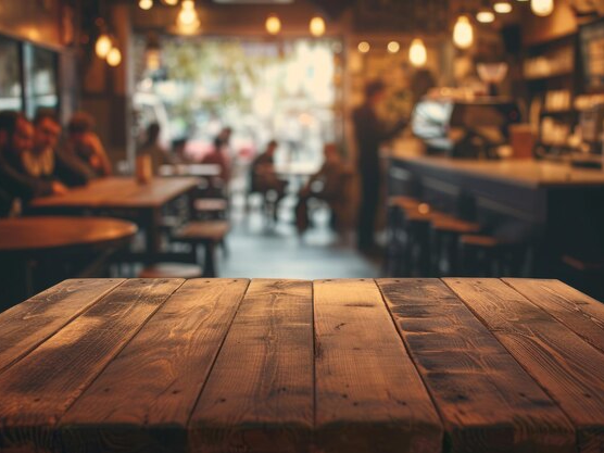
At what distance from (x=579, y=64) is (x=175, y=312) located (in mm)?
7265

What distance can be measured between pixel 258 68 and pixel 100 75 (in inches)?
341

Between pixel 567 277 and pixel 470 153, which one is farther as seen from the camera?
pixel 470 153

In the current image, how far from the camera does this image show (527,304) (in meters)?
2.27

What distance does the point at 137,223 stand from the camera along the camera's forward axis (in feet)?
23.8

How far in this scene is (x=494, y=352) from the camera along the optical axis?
1.79 m

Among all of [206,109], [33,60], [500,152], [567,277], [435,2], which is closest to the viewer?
[567,277]

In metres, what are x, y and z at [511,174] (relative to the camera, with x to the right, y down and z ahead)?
(1.26, -0.31, 5.13)

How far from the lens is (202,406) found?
1.46 m

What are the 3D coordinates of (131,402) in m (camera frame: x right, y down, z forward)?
(-0.29, 0.30, 1.49)

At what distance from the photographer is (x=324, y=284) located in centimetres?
253

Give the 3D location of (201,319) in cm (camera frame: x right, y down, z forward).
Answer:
(-25, 23, 210)

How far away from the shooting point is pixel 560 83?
376 inches

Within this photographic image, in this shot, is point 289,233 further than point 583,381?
Yes

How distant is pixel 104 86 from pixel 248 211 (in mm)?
3471

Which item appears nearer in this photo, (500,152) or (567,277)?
(567,277)

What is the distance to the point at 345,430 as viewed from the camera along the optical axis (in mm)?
1384

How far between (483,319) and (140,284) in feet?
3.43

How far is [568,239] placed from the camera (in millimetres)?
4681

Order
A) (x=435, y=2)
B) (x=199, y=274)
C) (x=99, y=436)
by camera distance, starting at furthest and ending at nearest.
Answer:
(x=435, y=2)
(x=199, y=274)
(x=99, y=436)

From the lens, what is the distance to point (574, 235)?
15.3 ft

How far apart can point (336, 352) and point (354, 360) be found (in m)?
0.07

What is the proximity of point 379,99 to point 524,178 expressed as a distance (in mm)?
5168
